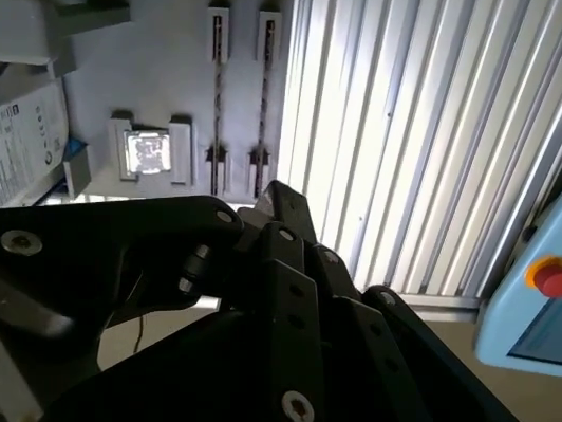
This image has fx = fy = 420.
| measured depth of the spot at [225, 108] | 0.331 m |
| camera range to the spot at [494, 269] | 0.430 m |
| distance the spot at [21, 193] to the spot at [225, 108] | 0.158 m |
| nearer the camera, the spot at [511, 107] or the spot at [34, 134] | The spot at [34, 134] |
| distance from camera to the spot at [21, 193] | 0.267 m |
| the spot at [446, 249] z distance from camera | 0.413 m |
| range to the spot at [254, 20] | 0.302 m |
